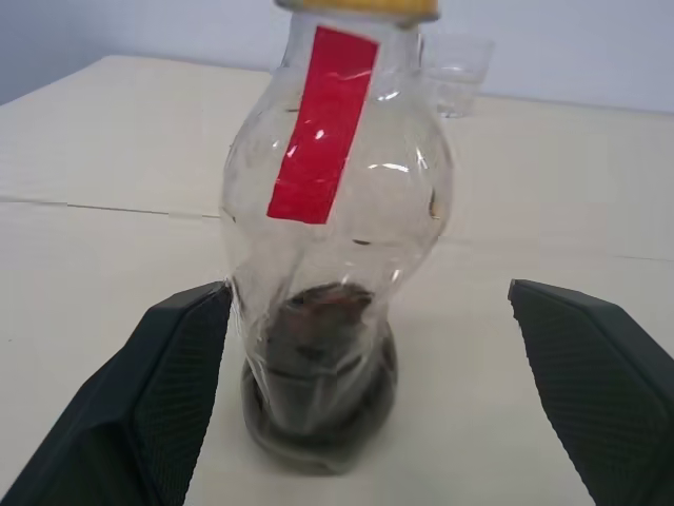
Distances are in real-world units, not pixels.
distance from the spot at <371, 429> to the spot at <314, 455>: 2.4 cm
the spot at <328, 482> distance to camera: 13.9 cm
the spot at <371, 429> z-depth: 14.6 cm
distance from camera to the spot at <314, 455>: 13.2 cm
